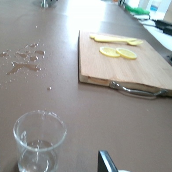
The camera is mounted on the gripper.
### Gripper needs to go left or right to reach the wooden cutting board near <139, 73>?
Right

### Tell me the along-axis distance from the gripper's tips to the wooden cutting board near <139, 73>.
8.6 in

